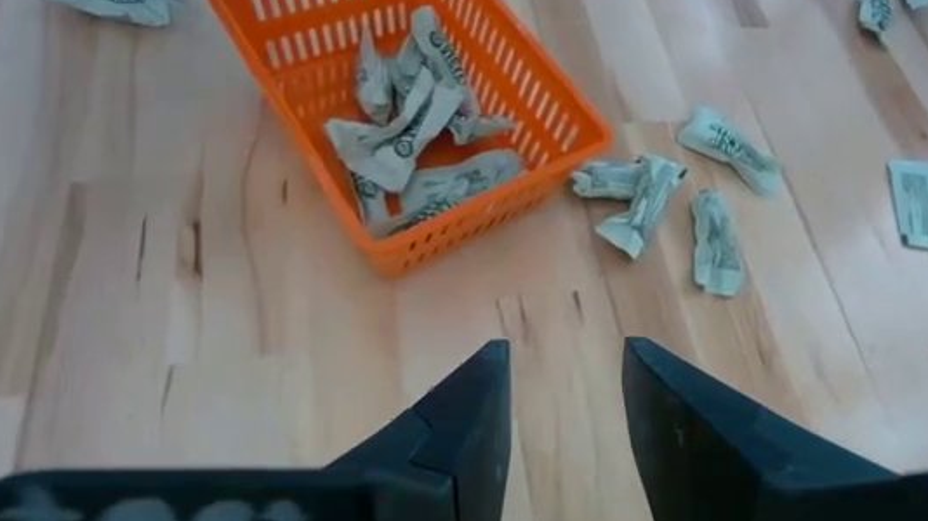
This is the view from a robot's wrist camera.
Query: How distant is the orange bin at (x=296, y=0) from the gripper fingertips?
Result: 23.5 centimeters
